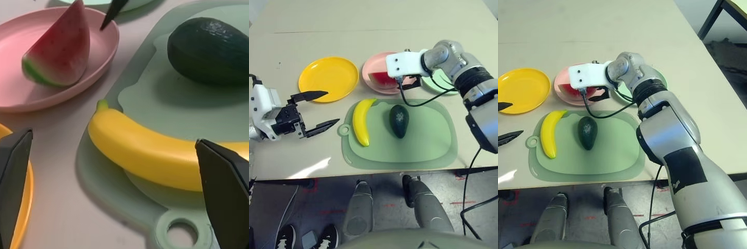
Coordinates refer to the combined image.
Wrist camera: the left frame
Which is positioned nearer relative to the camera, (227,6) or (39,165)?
(39,165)

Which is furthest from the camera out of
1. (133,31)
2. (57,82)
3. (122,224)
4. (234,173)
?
(133,31)

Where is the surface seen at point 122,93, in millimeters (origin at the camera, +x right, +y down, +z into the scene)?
(-2, -30, 278)

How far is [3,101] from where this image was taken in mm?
283

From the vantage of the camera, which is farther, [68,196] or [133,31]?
[133,31]

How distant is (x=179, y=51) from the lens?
0.800 feet

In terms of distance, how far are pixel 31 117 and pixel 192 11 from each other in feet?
0.773

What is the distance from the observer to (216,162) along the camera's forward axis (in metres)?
0.110

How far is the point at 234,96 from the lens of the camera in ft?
0.849

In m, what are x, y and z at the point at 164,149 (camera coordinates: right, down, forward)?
(0.025, 0.016, 0.191)

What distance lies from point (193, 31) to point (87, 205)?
0.156 metres

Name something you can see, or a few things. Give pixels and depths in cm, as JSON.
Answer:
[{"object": "watermelon wedge", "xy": [62, 45], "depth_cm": 25.1}]

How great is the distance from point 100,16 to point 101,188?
0.216 metres

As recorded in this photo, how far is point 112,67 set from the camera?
1.026ft

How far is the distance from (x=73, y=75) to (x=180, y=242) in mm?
174

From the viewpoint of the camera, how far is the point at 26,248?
0.186m

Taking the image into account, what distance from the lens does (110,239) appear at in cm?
18.5

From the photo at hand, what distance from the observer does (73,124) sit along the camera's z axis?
26.1 cm
